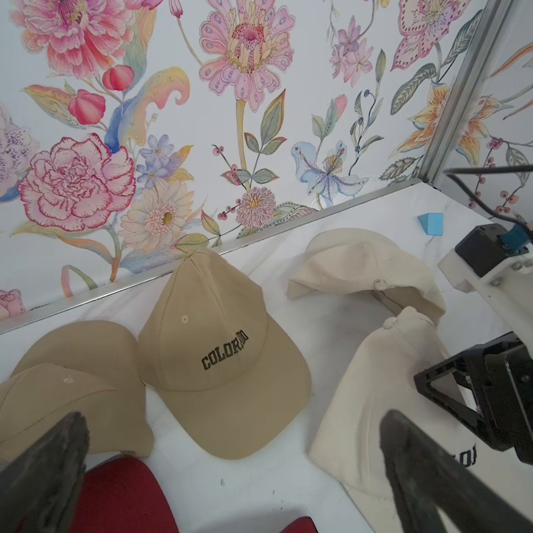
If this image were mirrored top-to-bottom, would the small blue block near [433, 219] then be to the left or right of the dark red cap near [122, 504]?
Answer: right
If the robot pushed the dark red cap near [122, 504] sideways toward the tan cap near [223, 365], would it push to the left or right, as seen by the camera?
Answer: right
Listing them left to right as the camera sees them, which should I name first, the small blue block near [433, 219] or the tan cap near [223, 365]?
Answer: the tan cap
